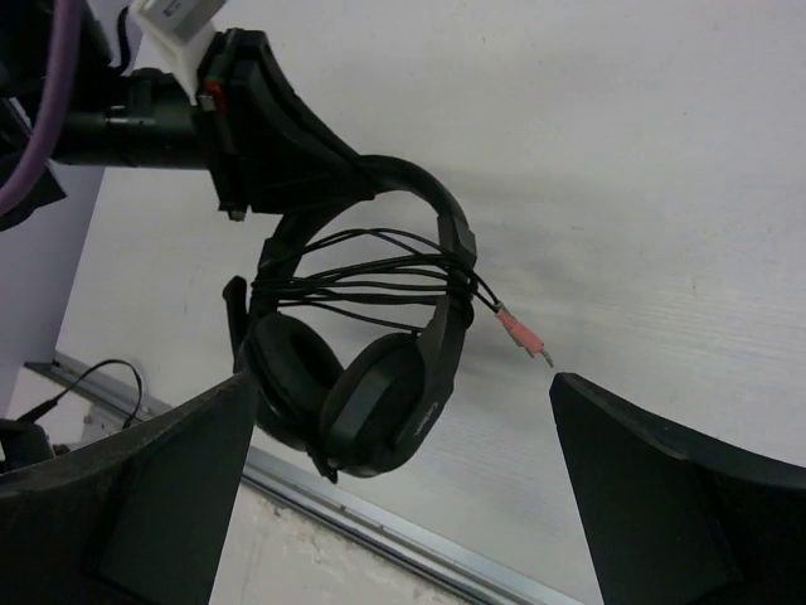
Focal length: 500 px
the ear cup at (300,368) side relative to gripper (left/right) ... left
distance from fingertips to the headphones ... 115 mm
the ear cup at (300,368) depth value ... 298 mm
